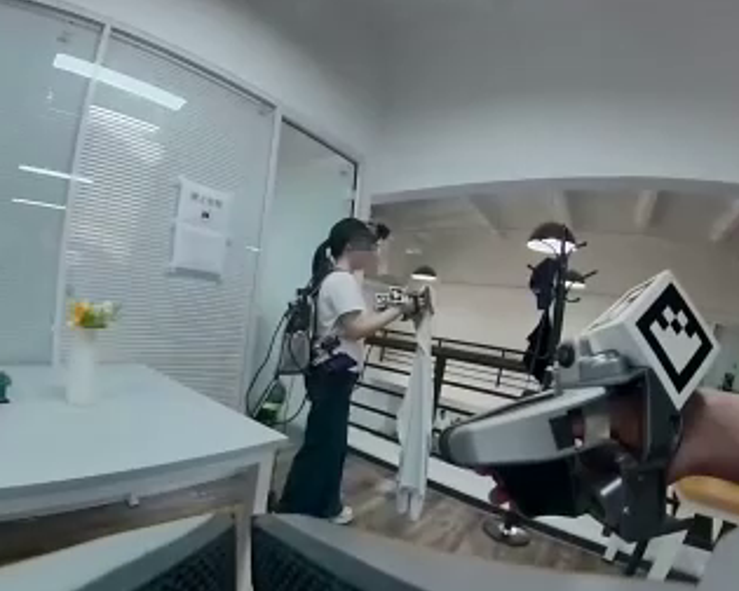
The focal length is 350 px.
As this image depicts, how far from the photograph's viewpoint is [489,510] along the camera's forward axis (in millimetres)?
2138

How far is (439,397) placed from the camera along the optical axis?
102.98 inches

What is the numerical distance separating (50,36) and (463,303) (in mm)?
3284

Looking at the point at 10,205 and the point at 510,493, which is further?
the point at 10,205

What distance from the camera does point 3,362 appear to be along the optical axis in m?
0.873

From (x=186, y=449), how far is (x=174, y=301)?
3.715 ft

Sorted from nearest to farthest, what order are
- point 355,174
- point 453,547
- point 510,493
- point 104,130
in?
1. point 510,493
2. point 104,130
3. point 453,547
4. point 355,174

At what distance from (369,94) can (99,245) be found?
264.2 centimetres

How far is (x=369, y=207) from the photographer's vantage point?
3043mm

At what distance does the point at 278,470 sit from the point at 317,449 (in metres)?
0.793

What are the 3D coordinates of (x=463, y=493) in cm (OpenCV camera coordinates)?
(70.5, 129.5, 226.2)

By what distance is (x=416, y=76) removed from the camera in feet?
9.761

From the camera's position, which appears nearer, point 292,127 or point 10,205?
point 10,205

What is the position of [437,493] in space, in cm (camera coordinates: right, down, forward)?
(54.1, 133.4, 231.1)

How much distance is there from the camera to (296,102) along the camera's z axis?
2.297 metres

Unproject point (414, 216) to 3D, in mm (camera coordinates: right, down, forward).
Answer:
(414, -709, 3343)

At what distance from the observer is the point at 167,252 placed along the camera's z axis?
60.65 inches

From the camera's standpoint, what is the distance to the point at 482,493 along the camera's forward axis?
226.9 centimetres

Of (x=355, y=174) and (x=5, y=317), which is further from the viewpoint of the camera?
(x=355, y=174)

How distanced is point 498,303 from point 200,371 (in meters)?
2.352

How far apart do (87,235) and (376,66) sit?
2977mm

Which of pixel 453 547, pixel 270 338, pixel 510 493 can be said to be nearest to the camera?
pixel 510 493

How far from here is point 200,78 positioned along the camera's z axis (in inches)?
65.41
